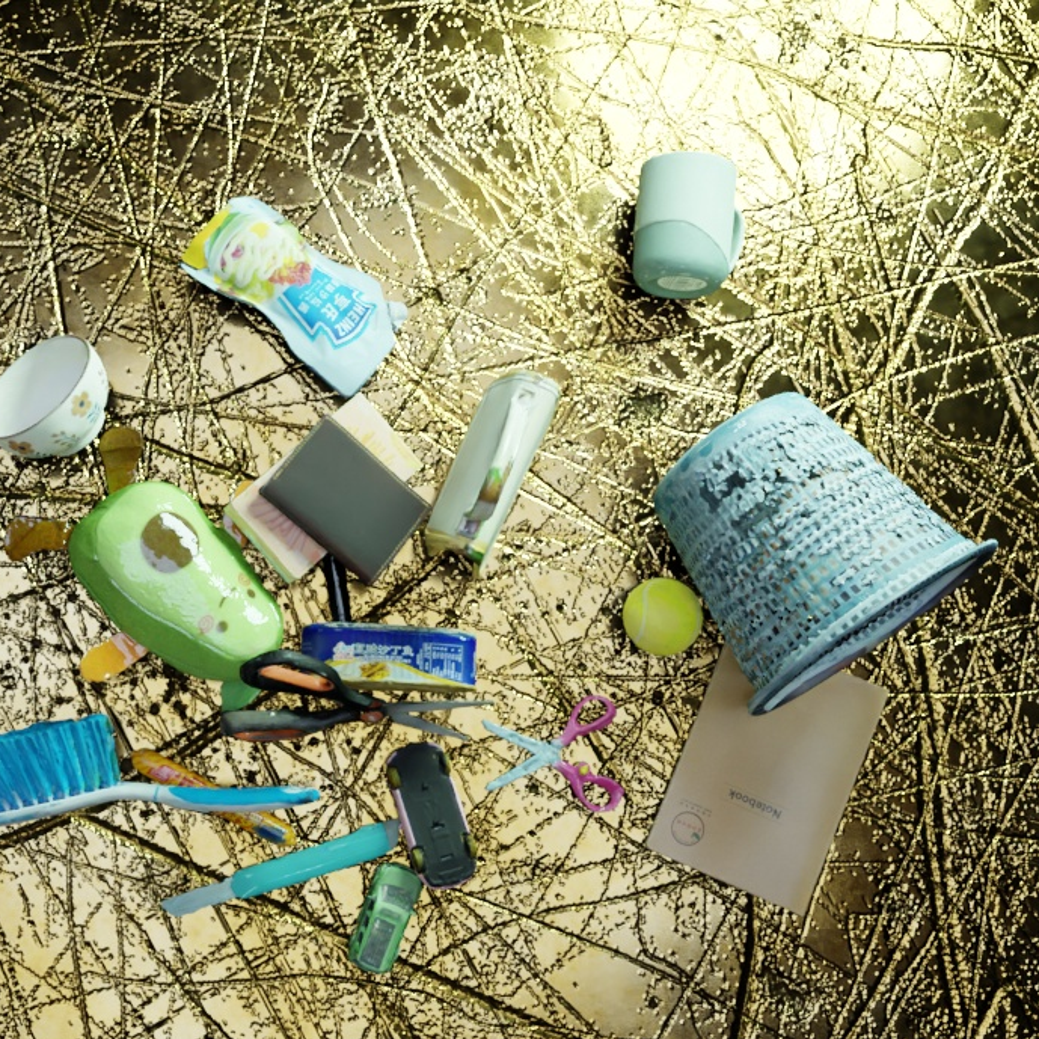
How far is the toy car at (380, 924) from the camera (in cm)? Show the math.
Edges: (404, 865), (365, 971)
Physical size: about 9.4 cm
Size in pixels = sqrt((404 - 365)^2 + (971 - 865)^2) = 113 px
Focal length: about 1380 px
Depth = focal length * physical size / size in pixels = 1380 * 9.4 / 113 = 114.8 cm
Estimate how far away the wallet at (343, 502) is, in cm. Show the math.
Edges: (304, 439), (411, 533)
Physical size: about 11.7 cm
Size in pixels = sqrt((411 - 304)^2 + (533 - 439)^2) = 142 px
Depth = focal length * physical size / size in pixels = 1380 * 11.7 / 142 = 113.7 cm
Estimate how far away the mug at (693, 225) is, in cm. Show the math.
Edges: (687, 151), (687, 299)
Physical size: about 12.8 cm
Size in pixels = 299 - 151 = 148 px
Depth = focal length * physical size / size in pixels = 1380 * 12.8 / 148 = 119.4 cm
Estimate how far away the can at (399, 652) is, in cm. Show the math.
Edges: (300, 649), (475, 659)
Physical size: about 14.5 cm
Size in pixels = sqrt((475 - 300)^2 + (659 - 649)^2) = 175 px
Depth = focal length * physical size / size in pixels = 1380 * 14.5 / 175 = 114.3 cm
